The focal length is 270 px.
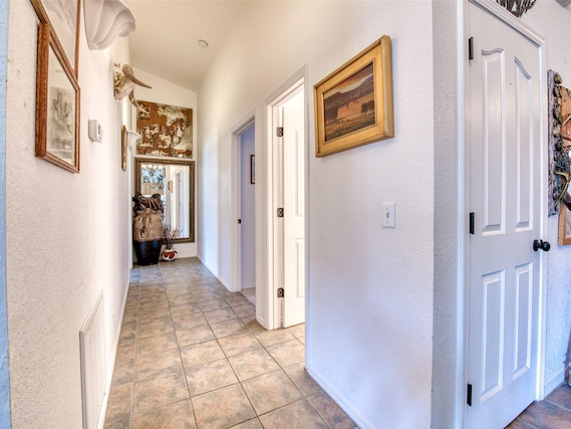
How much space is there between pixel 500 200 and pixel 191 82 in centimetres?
493

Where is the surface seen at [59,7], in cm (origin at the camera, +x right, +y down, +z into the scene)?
(-69, -63, 79)

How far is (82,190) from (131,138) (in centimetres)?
345

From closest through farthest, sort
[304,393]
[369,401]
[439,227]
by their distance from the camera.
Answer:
1. [439,227]
2. [369,401]
3. [304,393]

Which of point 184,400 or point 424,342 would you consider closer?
point 424,342

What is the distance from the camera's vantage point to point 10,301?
1.61 feet

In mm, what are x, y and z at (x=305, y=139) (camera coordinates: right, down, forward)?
(125, -481, 1724)

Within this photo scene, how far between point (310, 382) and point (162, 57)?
4.66 m

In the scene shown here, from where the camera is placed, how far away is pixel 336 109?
4.72 feet

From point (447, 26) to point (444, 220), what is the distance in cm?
74

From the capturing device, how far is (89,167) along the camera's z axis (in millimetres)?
1279

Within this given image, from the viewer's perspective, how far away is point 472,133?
1.14m

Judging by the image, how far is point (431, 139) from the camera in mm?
1023

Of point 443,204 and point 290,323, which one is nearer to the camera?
point 443,204

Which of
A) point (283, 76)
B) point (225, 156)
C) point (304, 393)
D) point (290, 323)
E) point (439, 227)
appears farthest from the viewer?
point (225, 156)

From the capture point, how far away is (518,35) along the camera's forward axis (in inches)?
54.7

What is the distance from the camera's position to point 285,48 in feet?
6.44

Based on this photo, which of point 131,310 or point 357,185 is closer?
point 357,185

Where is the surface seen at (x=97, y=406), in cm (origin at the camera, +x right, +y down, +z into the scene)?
(-88, 89, 121)

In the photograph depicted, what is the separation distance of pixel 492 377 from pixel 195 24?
4.09 meters

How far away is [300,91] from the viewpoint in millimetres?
1997

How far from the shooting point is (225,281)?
3.51 meters

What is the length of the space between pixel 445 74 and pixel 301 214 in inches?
62.5
